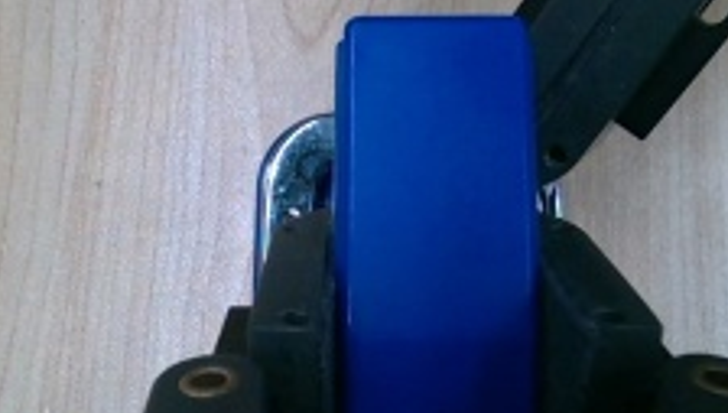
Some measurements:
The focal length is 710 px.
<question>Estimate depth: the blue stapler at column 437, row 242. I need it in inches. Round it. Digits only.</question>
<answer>3</answer>
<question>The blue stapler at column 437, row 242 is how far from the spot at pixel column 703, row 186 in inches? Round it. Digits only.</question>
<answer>4</answer>
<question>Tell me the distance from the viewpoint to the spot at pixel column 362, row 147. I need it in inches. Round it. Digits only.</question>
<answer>3</answer>
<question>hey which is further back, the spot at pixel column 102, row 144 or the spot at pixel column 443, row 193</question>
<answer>spot at pixel column 102, row 144</answer>
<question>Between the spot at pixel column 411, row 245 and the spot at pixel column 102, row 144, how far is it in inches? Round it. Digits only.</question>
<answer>4</answer>
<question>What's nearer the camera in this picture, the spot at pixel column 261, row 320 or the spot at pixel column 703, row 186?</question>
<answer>spot at pixel column 261, row 320</answer>
